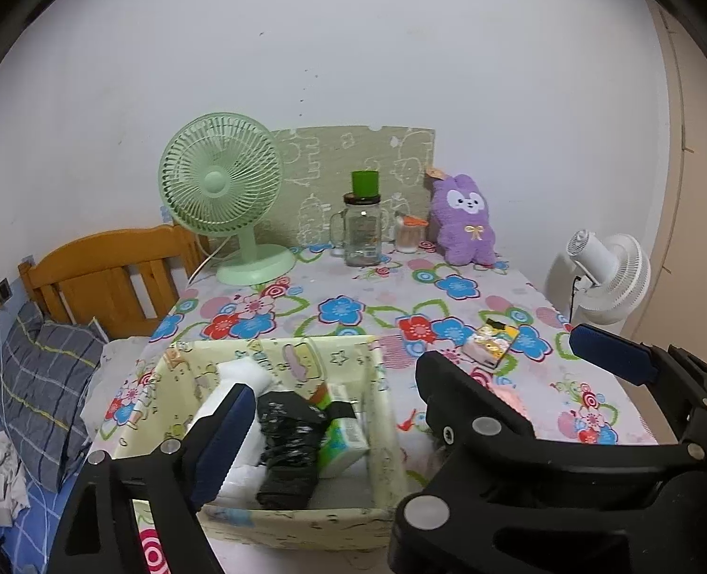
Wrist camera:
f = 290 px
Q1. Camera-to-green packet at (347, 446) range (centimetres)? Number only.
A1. 19.1

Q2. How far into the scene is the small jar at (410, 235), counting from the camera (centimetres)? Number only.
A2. 62.0

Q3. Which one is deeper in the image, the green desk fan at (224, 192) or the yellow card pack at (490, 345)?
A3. green desk fan

